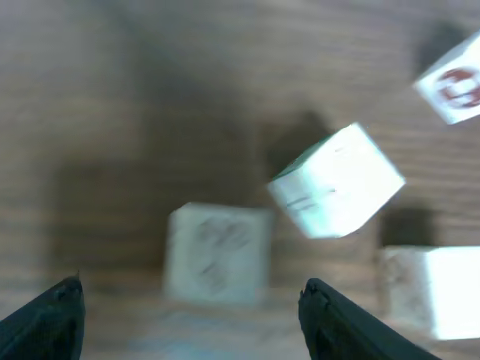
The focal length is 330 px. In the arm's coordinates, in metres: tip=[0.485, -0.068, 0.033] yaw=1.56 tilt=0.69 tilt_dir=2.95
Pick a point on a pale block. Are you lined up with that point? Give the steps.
Pale block: at (215, 249)
Going straight down, the gripper lands at: (185, 291)
Offset right in the picture ≈ 0.010 m
Offset up in the picture ≈ 0.013 m
Picture right, in the arm's axes = (cos(yaw), sin(yaw)) = (cos(1.56), sin(1.56)) = (0.011, 1.000)
Picture up, in the arm's axes = (-sin(yaw), cos(yaw)) = (-1.000, 0.011)
Move = offset right × picture right + offset up × picture up = 0.010 × (0.011, 1.000) + 0.013 × (-1.000, 0.011) = (-0.013, 0.010) m
New position = tip + move = (0.485, -0.068) + (-0.013, 0.010) = (0.472, -0.058) m
Length of the move = √((-0.013)² + 0.010²) = 0.016 m
Lined up (within 0.02 m)? 0.016 < 0.02, so yes
